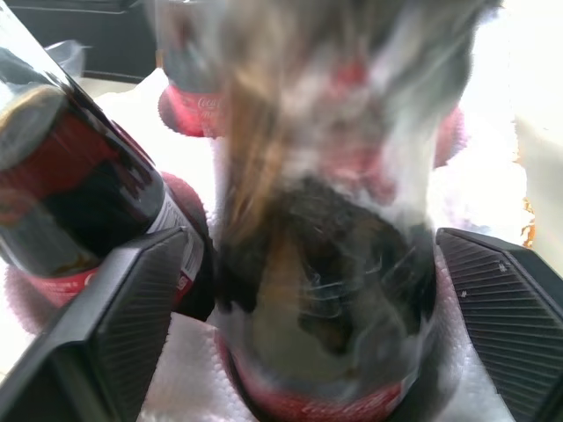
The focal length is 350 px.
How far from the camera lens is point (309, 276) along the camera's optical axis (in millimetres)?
66

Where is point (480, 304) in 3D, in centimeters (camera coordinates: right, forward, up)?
(4.5, 7.7, -2.1)

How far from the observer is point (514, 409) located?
67mm

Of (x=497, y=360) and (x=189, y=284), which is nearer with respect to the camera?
(x=497, y=360)

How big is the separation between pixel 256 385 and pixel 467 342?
2.01 inches

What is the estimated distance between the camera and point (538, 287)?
0.065 metres

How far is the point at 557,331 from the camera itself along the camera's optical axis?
0.193 ft

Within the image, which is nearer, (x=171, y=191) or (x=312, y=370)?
(x=312, y=370)

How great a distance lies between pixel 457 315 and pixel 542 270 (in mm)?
23

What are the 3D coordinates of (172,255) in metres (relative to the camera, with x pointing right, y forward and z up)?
(-0.027, 0.085, -0.010)

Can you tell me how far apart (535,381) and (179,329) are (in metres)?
0.077

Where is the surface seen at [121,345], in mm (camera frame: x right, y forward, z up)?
(-29, 61, -24)

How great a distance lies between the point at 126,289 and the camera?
0.063 m

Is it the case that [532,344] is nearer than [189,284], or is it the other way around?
[532,344]

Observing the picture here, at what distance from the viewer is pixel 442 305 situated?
89 millimetres

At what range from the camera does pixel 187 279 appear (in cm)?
10.3

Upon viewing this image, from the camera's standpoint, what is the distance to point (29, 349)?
5.4cm

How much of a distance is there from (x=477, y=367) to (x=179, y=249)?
3.02 inches

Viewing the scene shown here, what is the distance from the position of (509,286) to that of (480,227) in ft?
0.117

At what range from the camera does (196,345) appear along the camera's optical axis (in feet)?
0.283
